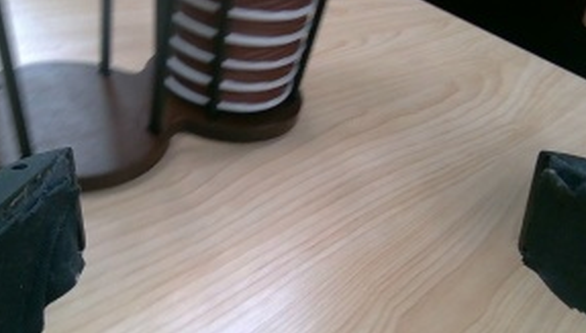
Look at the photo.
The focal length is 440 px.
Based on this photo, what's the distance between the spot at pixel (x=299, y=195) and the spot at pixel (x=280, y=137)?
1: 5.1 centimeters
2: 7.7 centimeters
1
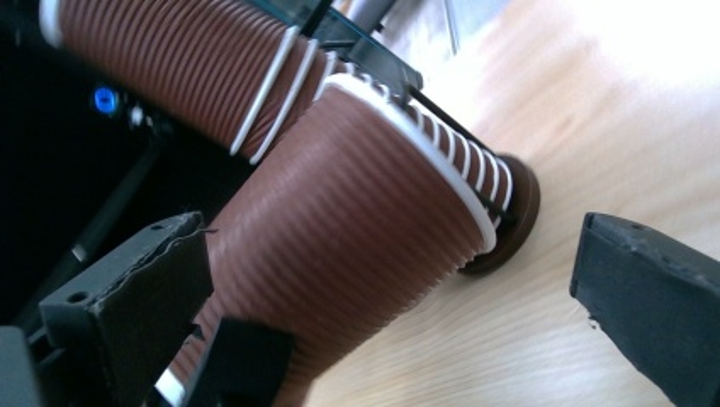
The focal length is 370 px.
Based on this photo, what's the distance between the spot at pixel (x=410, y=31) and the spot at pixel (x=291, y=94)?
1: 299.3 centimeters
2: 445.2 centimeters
1
